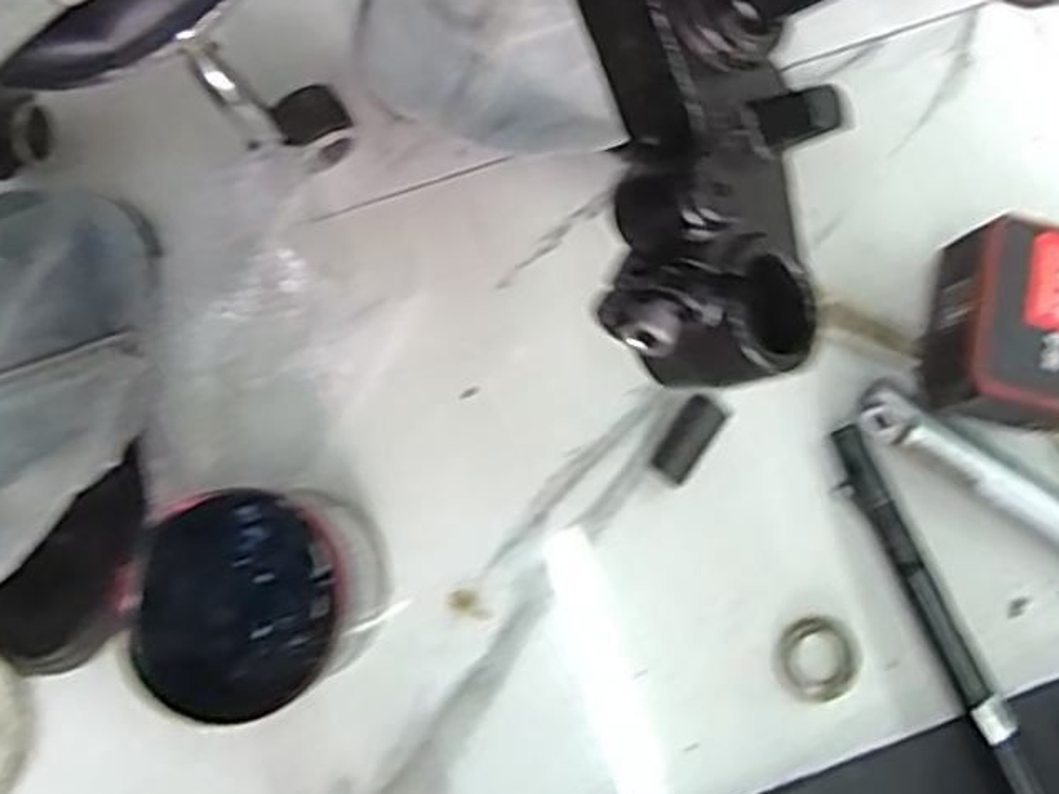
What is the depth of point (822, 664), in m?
0.635
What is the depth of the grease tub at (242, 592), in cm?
59.5
